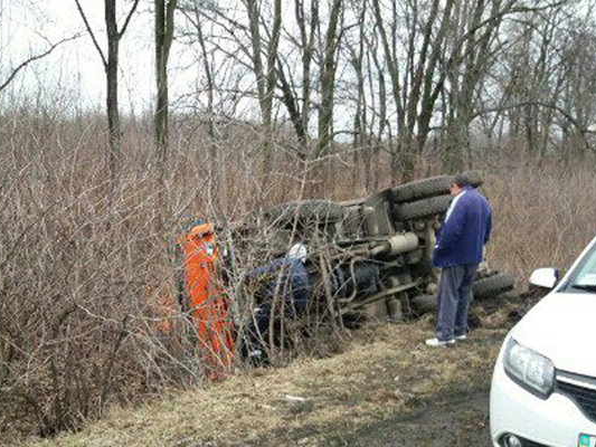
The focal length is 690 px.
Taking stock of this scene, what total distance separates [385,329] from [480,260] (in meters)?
1.48

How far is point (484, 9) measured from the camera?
825 inches

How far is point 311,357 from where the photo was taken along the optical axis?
7.10 m

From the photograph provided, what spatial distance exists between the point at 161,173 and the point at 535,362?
4.35m

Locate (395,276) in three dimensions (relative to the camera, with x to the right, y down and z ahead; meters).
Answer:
(1.20, 0.66, 8.52)

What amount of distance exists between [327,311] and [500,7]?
1619cm

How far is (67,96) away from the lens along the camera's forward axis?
8009 mm

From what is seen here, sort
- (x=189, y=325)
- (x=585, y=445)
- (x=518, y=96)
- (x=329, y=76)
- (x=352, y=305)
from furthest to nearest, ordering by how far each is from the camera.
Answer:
(x=518, y=96), (x=329, y=76), (x=352, y=305), (x=189, y=325), (x=585, y=445)

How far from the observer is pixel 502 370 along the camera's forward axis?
3.70 m

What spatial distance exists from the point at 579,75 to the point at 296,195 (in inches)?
1028

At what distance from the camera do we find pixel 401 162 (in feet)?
50.4

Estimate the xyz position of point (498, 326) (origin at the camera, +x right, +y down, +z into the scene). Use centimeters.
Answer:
(230, 119, 792)

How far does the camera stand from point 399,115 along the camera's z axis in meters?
20.8

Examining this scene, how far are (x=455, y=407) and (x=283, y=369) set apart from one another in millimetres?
1915

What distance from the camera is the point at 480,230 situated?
271 inches

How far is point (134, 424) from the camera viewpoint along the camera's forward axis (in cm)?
499

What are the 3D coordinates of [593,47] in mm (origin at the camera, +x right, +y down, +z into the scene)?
(11814, -7050, 27716)

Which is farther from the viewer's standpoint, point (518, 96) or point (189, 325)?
point (518, 96)

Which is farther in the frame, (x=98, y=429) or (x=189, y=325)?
(x=189, y=325)

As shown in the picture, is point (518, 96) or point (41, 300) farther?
point (518, 96)

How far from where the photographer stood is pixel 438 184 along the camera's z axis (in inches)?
329

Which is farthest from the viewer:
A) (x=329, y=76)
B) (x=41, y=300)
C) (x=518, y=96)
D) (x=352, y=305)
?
(x=518, y=96)

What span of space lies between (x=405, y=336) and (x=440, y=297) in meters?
0.77
